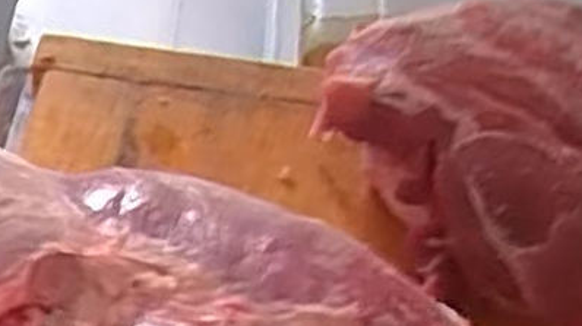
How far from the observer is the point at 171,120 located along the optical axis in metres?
0.638

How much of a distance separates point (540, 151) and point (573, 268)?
61 millimetres

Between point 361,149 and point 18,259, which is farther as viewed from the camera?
point 361,149

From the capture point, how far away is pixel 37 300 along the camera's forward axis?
44.8 cm

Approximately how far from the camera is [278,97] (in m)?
0.657

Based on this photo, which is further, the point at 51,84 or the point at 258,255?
the point at 51,84

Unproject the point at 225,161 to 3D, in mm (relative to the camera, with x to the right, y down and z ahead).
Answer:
(-36, -1, 626)

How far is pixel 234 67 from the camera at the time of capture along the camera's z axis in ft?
2.163

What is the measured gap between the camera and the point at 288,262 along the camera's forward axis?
475 mm

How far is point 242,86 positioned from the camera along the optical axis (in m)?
0.656

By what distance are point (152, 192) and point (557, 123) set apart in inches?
8.00

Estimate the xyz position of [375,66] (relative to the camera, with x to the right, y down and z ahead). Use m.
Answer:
(0.043, -0.050, 0.581)

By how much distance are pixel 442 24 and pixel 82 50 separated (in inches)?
8.64

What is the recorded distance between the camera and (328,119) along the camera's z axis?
60.5 cm

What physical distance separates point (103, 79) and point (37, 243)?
0.701 feet

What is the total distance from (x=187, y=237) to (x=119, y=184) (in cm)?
5.7

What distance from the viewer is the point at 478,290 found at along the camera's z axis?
557 millimetres

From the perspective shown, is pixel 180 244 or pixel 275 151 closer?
pixel 180 244

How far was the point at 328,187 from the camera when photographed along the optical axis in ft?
2.019

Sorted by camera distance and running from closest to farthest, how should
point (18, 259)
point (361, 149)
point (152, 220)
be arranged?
point (18, 259), point (152, 220), point (361, 149)

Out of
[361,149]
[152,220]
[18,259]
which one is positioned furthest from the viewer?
[361,149]

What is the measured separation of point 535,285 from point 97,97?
26.9 centimetres

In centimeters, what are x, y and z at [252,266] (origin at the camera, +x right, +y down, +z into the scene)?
(-1.6, 4.4, 47.1)
